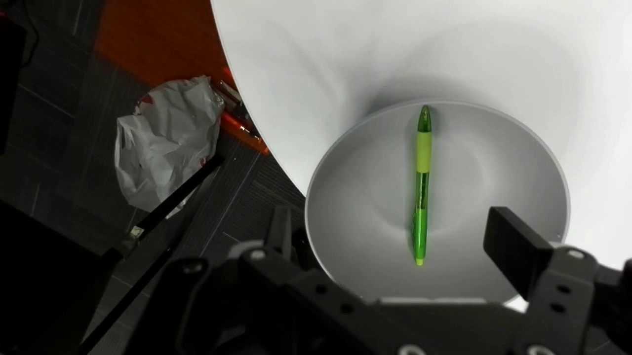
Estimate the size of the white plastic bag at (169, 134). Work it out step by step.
Physical size ≈ 34.6 cm
Edge pixels: (118, 179), (216, 94)
Size in the image = √((216 − 118)² + (179 − 94)²) = 130 px
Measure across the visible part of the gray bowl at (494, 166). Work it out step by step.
Physical size ≈ 17.3 cm
Edge pixels: (307, 199), (568, 202)
Size in the image = √((568 − 307)² + (202 − 199)²) = 261 px
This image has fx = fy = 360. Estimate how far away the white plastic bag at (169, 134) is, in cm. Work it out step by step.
Distance from the camera = focal length × physical size ÷ size in the image = 360 × 34.6 ÷ 130 = 95.8 cm
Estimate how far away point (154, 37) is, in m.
1.046
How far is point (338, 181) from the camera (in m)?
0.270
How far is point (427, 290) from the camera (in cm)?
29.3
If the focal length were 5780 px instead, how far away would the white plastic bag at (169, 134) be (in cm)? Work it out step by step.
Distance from the camera = focal length × physical size ÷ size in the image = 5780 × 34.6 ÷ 130 = 1538.4 cm
